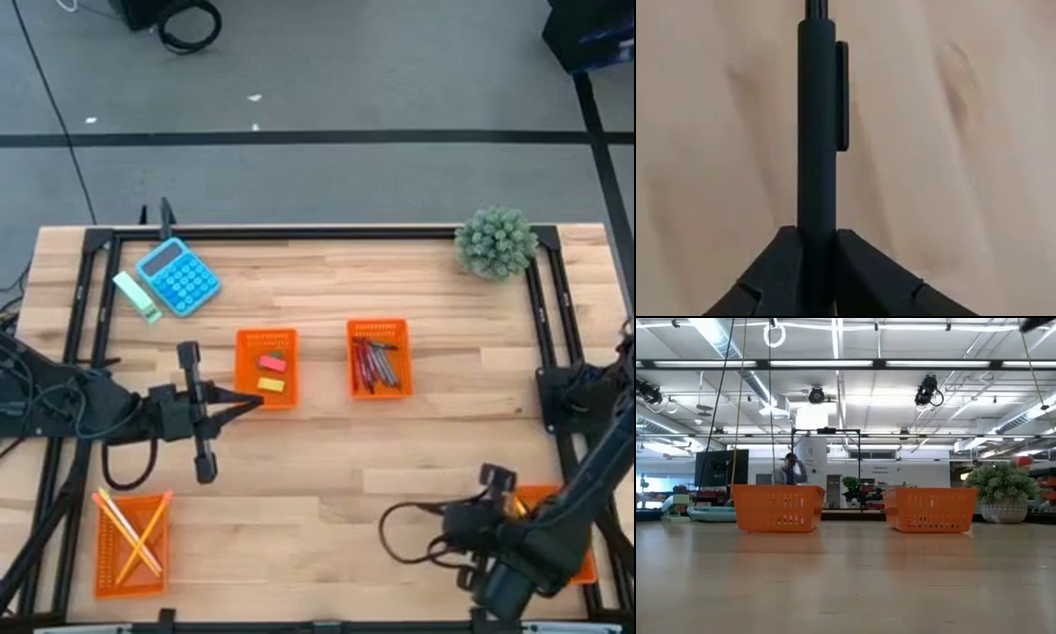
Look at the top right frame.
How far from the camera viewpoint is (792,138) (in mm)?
176

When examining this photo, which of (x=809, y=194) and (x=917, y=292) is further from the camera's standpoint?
(x=809, y=194)

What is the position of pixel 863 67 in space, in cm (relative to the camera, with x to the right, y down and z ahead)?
(0.6, -3.9, 18.8)

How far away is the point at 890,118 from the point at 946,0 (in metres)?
0.061

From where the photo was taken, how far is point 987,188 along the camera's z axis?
203mm

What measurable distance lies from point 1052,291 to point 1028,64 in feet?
0.346

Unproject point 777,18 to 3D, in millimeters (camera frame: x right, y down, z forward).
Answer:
(-29, -58, 178)

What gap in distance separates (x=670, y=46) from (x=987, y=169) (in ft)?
0.483

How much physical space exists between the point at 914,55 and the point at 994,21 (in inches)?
1.74

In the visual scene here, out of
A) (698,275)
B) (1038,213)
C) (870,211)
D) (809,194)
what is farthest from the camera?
(1038,213)

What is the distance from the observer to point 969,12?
0.676 feet

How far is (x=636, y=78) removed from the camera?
158 mm

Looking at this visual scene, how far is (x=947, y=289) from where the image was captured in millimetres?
194

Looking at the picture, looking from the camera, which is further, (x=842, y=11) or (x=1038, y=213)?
(x=1038, y=213)

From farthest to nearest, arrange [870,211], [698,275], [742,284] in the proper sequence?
[870,211] → [698,275] → [742,284]

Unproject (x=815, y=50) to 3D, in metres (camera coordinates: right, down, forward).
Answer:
(-0.008, -0.025, 0.103)

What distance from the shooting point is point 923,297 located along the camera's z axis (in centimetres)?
7.3

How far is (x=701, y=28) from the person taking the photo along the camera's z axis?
0.550 feet

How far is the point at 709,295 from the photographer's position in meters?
0.161

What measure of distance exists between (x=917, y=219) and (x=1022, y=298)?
2.47 inches

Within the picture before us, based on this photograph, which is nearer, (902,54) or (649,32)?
(649,32)

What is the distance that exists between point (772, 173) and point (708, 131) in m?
0.031

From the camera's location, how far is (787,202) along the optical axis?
0.174 m
